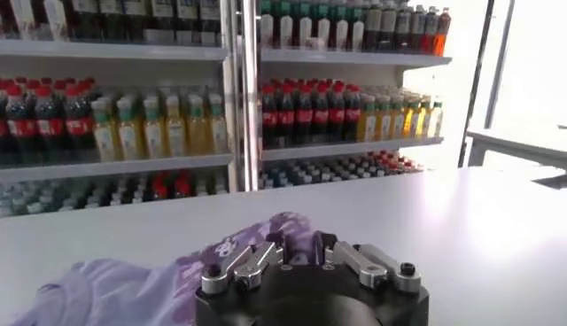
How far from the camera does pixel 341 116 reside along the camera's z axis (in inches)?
45.88

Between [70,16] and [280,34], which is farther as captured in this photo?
[280,34]

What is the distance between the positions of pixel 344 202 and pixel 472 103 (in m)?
1.04

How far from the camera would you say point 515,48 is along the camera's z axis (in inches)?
84.98

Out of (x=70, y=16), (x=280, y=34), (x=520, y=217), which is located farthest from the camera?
(x=280, y=34)

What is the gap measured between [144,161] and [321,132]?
0.65 meters

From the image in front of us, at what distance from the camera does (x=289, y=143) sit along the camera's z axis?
1135 millimetres

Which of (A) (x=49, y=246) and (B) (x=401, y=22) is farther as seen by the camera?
(B) (x=401, y=22)

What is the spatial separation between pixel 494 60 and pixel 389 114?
1.55 metres

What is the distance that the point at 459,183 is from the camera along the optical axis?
2.053 feet

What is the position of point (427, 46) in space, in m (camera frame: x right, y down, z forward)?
(0.619, -0.508, 1.253)

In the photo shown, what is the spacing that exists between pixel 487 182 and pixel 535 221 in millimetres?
172

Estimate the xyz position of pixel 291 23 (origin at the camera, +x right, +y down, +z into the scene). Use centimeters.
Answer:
(2.1, -49.6, 102.5)

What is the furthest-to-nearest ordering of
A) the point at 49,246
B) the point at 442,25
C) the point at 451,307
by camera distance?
the point at 442,25 → the point at 49,246 → the point at 451,307

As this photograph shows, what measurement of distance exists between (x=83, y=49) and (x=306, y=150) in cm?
77.9

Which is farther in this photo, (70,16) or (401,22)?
(401,22)

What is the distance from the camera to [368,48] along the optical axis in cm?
116.8

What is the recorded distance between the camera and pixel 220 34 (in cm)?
97.0

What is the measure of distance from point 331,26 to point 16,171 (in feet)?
3.73

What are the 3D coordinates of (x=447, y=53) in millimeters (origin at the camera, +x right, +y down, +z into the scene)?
(758, -512, 1341)

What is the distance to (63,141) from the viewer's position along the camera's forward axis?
2.918 feet

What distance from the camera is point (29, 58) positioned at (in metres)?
1.04

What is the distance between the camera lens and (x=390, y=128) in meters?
1.26
